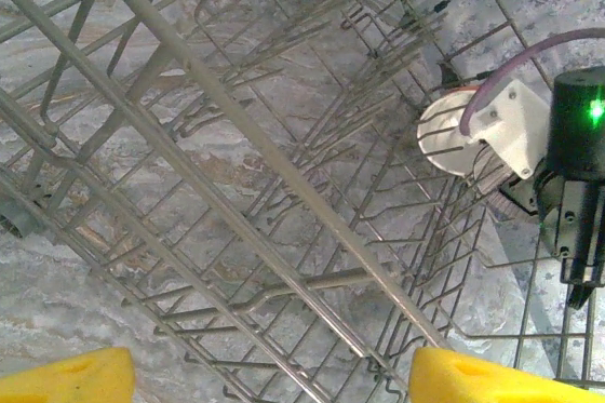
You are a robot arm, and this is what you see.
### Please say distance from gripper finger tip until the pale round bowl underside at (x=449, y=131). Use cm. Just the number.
39.9

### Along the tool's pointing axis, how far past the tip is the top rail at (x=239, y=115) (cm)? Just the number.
4.5

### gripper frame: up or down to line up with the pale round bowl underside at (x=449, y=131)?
down

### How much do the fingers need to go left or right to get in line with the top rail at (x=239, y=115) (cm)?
left by 0.9

